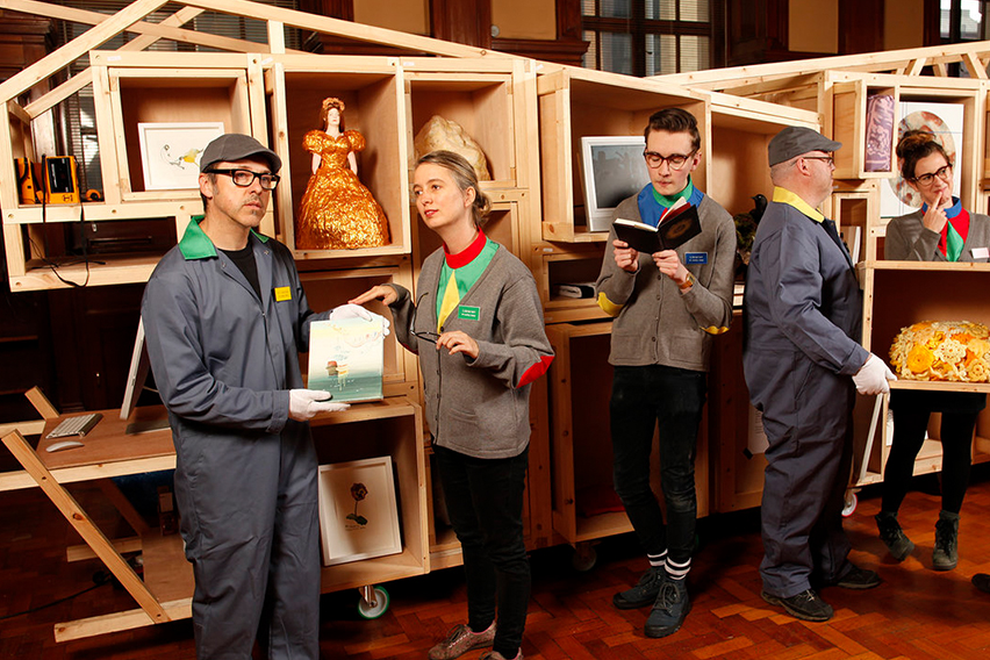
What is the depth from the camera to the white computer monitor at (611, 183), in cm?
359.8
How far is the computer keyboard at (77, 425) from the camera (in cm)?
313.7
